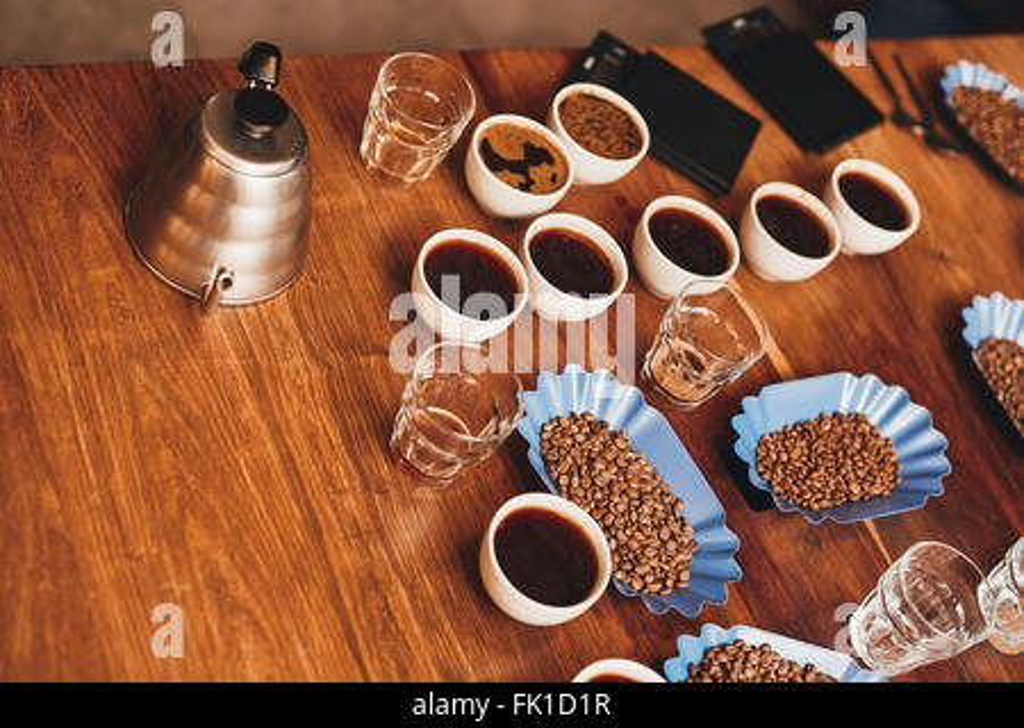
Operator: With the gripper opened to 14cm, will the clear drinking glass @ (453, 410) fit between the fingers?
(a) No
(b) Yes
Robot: b
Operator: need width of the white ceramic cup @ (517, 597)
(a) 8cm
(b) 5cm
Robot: a
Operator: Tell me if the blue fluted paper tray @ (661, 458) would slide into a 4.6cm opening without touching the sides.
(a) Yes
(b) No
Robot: b
